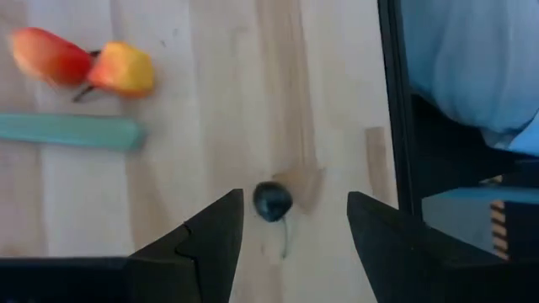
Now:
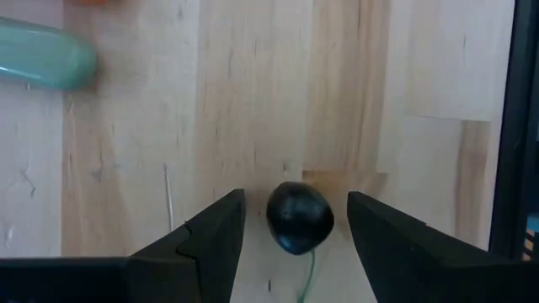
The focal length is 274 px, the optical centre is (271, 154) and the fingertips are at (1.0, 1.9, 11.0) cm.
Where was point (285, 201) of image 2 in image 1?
[262, 193]
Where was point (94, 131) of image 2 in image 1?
[144, 169]
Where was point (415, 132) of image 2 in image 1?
[337, 140]
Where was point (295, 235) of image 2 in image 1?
[270, 211]
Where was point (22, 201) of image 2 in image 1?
[105, 215]
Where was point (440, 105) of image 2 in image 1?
[349, 121]
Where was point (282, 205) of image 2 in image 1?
[261, 194]
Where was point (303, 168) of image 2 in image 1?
[271, 173]
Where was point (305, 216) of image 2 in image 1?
[275, 200]
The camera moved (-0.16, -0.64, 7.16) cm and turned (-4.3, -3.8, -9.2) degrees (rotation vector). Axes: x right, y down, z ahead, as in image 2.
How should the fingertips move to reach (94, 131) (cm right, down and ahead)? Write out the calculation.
Same point in image 1: (144, 169)
Lens distortion: small
Without the rotation = (144, 169) rotated by (4.3, 3.8, 9.2) degrees = (166, 130)
Parallax in x = 166 - 94 = 72 px
Pixels from centre = 166 - 271 = -105 px
Depth = (focal length · move right - pixels from centre · move ahead) / parallax = (274 · (-0.16) - (-105) · 7.16) / 72 = (-43.84 - (-751.8)) / 72 = 707.96 / 72 = 9.8 cm
Right of the camera = (x - centre x) · depth / focal length = (94 - 271) · 9.8 / 274 = -6.3 cm
Down from the camera = (y - centre y) · depth / focal length = (131 - 154) · 9.8 / 274 = -0.8 cm
Offset = (right, down, depth) - fingertips = (-6.3, -0.8, 9.8) - (1.0, 1.9, 11.0) = (-7.3, -2.7, -1.2) cm
Would closing now pinch that exact spot? no
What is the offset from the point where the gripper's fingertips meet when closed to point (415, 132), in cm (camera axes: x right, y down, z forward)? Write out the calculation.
Same point in image 1: (337, 140)
Lens distortion: small
Without the rotation = (337, 140) rotated by (4.3, 3.8, 9.2) degrees = (360, 131)
Parallax in x = 360 - 415 = -55 px
Pixels from centre = 360 - 271 = 89 px
Depth = (focal length · move right - pixels from centre · move ahead) / parallax = (274 · (-0.16) - 89 · 7.16) / (-55) = (-43.84 - 637.24) / (-55) = -681.08 / (-55) = 12.4 cm
Right of the camera = (x - centre x) · depth / focal length = (415 - 271) · 12.4 / 274 = 6.5 cm
Down from the camera = (y - centre y) · depth / focal length = (132 - 154) · 12.4 / 274 = -1.0 cm
Offset = (right, down, depth) - fingertips = (6.5, -1.0, 12.4) - (1.0, 1.9, 11.0) = (5.5, -2.9, 1.4) cm
Would closing now pinch that exact spot? no
